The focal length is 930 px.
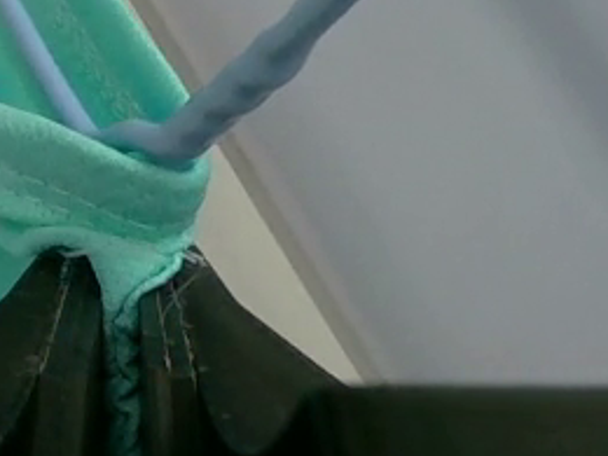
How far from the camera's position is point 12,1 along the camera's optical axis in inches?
5.80

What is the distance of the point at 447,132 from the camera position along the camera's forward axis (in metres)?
0.61

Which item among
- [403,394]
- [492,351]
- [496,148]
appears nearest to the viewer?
[403,394]

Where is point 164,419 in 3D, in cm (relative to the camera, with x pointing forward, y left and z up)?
(8.0, 1.2, -1.6)

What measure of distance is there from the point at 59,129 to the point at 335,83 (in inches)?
20.98

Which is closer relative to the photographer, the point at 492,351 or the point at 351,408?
the point at 351,408

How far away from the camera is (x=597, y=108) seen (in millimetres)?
561

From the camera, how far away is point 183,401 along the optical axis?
0.08 meters

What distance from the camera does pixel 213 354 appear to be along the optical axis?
0.298 ft

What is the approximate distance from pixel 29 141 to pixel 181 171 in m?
0.02

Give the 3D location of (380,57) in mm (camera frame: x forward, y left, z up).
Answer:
(616, -49, 112)

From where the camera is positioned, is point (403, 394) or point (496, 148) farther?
point (496, 148)

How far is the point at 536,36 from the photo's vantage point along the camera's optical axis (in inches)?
22.05

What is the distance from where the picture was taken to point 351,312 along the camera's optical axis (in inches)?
27.91

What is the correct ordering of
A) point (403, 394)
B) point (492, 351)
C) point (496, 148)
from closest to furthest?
point (403, 394) → point (496, 148) → point (492, 351)

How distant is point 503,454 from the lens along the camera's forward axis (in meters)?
0.04

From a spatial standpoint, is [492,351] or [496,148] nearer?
[496,148]

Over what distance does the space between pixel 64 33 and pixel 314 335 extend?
1.762 ft

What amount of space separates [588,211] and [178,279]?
50.7 centimetres

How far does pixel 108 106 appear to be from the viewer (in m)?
0.14

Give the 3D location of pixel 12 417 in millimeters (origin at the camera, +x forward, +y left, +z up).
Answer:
(70, 22, -15)

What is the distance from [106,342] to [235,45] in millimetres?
589

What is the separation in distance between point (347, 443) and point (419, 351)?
2.181 feet
